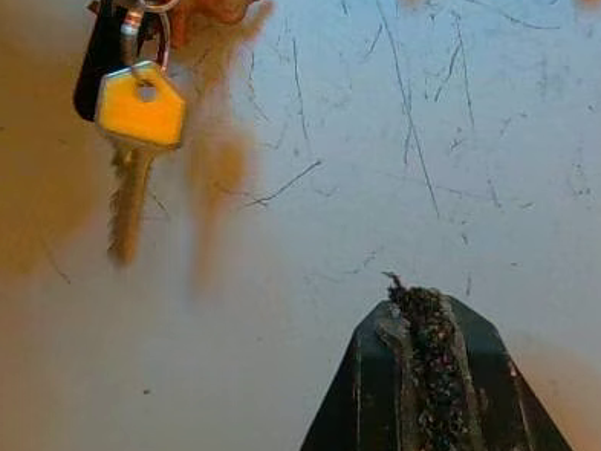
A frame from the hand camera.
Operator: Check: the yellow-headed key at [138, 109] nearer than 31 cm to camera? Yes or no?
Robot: Yes
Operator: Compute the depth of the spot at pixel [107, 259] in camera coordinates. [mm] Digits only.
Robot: 182
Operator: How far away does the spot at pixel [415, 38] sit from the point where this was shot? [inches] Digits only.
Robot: 5.4
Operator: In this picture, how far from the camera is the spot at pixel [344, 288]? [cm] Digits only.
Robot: 15.1
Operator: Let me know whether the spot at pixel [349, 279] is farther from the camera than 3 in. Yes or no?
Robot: Yes
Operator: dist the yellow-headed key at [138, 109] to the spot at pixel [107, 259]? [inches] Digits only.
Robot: 2.4
